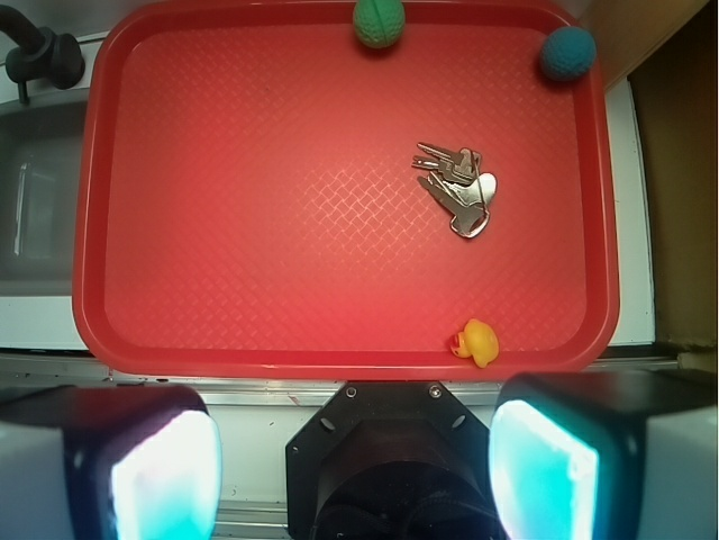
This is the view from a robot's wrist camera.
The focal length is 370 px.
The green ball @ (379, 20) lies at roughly 26.1cm from the camera.
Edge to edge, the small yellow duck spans 3.0cm.
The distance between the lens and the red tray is 26.9cm.
